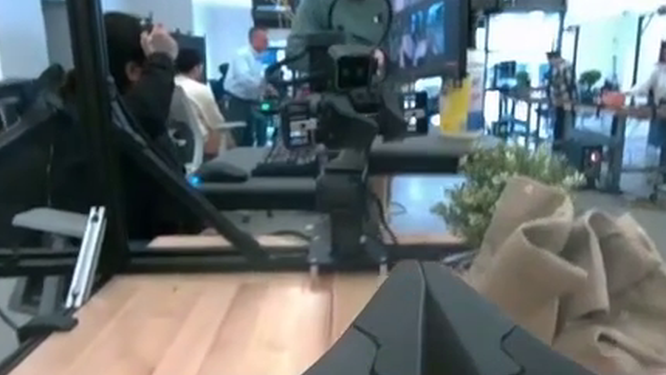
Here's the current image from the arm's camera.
At what distance from the camera does the surface at (414, 48) appear? Roughly is fine.
~1.19 m
How far away does the surface at (27, 152) sit from the point where this was shot? Roughly is fine.
~0.86 m
distance from camera to the surface at (559, 296)? Roughly is fine.
~0.37 m
How far into the scene is the surface at (507, 67), counting from the camera? Roughly is fine.
~4.49 m
